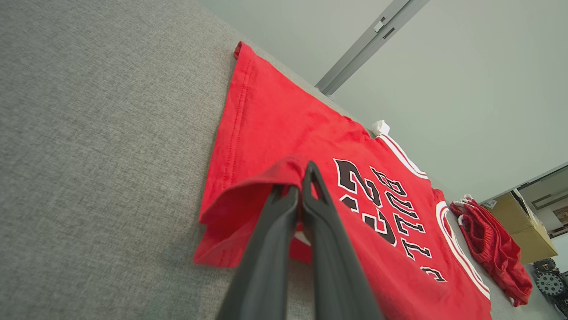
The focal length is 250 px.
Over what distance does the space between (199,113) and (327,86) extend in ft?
1.992

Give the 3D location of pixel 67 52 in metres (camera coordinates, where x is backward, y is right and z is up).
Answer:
(-0.158, -0.143, 0.071)

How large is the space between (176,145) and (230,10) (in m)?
0.563

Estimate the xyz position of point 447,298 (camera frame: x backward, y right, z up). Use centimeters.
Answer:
(-25.0, 17.4, -14.8)

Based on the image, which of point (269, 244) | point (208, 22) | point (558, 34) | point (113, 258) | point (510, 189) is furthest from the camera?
point (510, 189)

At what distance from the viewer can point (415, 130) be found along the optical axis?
2.742ft

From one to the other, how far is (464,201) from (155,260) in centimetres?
53.3

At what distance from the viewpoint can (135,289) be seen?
4.66 inches

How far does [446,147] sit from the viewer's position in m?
0.876

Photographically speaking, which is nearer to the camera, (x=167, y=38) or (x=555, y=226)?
(x=167, y=38)

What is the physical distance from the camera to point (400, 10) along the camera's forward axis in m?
0.580

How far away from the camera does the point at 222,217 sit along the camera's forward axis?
142 mm

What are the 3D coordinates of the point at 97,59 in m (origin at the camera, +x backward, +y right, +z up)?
(-0.169, -0.130, 0.071)

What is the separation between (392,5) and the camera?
57.3cm

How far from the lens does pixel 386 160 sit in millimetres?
368

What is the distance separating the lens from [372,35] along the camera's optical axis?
62.4cm

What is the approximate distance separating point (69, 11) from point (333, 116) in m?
0.284

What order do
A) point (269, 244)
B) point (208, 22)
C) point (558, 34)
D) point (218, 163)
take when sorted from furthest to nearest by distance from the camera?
1. point (558, 34)
2. point (208, 22)
3. point (218, 163)
4. point (269, 244)

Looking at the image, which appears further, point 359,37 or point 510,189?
point 510,189

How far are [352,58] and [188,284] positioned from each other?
2.252 feet

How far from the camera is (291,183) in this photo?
92 millimetres

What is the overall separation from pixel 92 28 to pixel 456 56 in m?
0.814

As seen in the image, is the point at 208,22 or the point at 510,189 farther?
the point at 510,189
